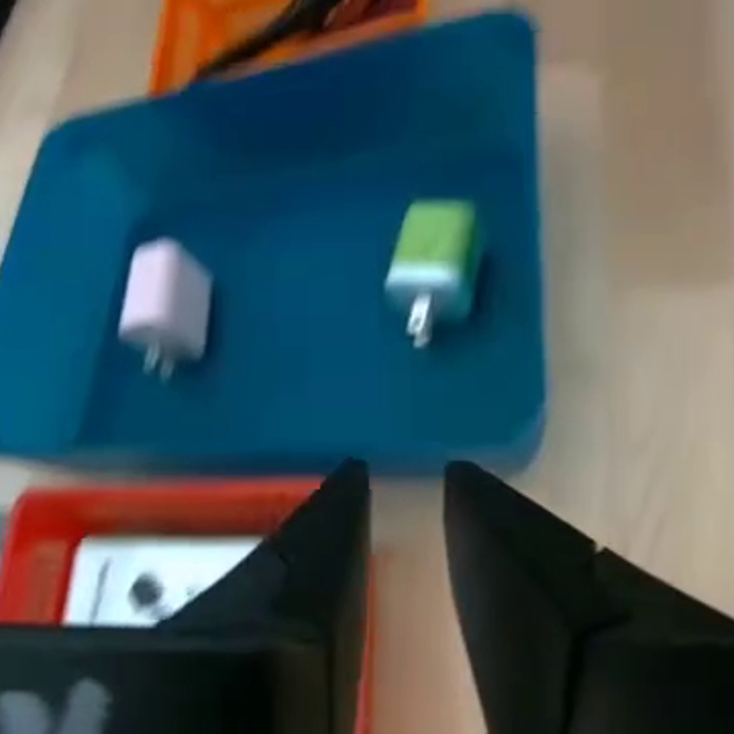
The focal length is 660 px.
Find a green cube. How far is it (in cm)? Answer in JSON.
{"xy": [435, 245], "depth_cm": 27.0}
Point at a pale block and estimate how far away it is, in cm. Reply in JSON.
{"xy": [164, 302], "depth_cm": 30.5}
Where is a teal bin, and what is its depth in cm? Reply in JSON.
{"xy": [280, 164], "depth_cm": 35.5}
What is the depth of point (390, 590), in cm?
25.6
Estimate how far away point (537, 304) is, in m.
0.208
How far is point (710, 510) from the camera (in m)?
0.226
